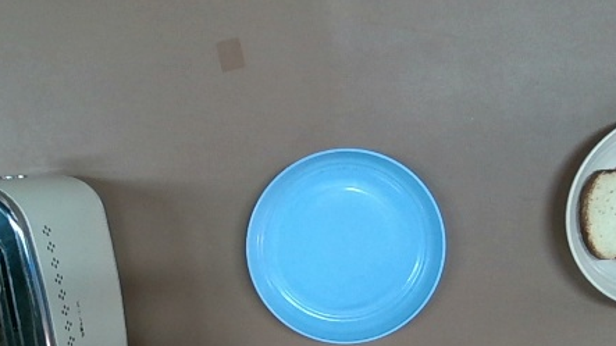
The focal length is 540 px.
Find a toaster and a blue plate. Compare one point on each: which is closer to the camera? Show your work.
Toaster: pixel (17, 245), depth ≈ 39.6 cm
Blue plate: pixel (348, 228), depth ≈ 55.3 cm
Compare the depths: 39.6 < 55.3
Closer to the camera: toaster
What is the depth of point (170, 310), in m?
0.59
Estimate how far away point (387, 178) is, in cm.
53.9
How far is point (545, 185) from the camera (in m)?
0.54
